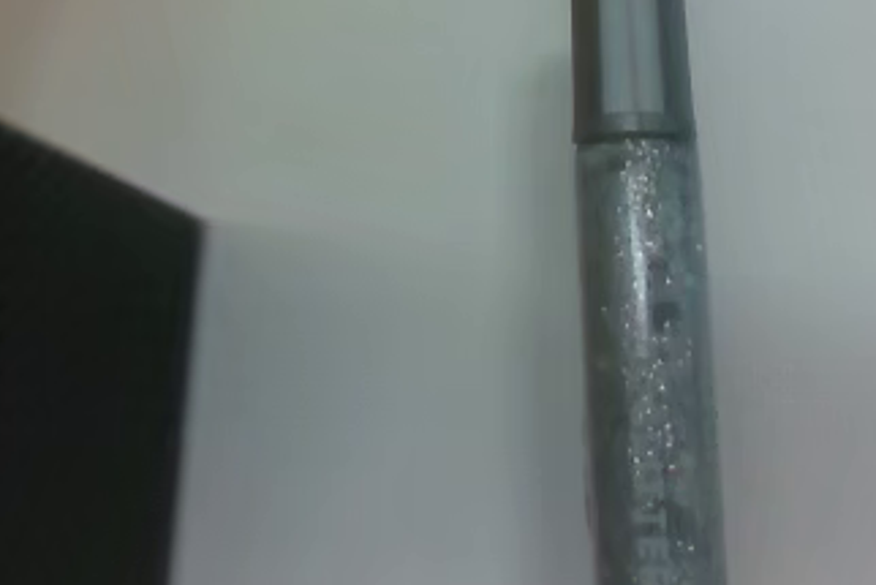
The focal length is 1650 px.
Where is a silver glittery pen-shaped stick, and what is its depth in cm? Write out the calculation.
Pixel: (637, 178)
Edges: (582, 292), (704, 284)
Size in the image = √((704 - 582)² + (292 - 284)²) = 122 px
True size ≈ 1.4 cm
Distance from the camera = focal length · true size / size in the image = 1650 · 1.4 / 122 = 18.9 cm
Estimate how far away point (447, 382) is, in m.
0.22
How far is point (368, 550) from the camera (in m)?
0.22
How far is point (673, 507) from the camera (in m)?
0.18
